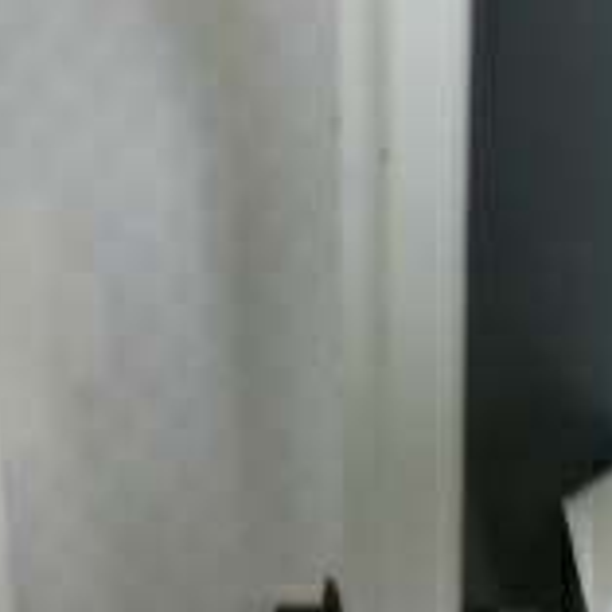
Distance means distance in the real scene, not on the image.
distance between the spot at pixel x=56, y=578 and the spot at pixel x=220, y=574: 3.7 cm
the spot at pixel x=231, y=204 distance from the spot at pixel x=302, y=473: 3.6 cm
the spot at pixel x=224, y=446 camera distance: 13.6 cm
